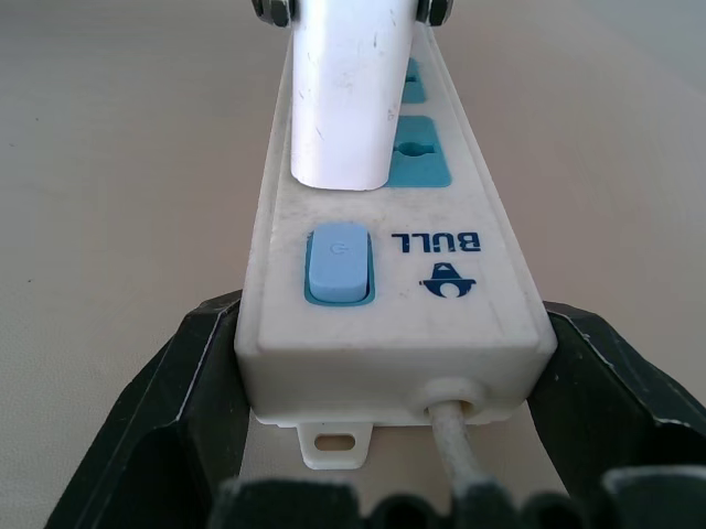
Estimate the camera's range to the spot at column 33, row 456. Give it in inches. 3.7 in
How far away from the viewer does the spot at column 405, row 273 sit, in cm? 8.3 cm
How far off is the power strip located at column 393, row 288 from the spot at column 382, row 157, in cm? 3.2 cm
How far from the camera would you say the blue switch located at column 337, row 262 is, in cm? 8.1 cm
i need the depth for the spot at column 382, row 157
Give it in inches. 3.8 in
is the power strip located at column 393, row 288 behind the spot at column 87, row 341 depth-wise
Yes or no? no
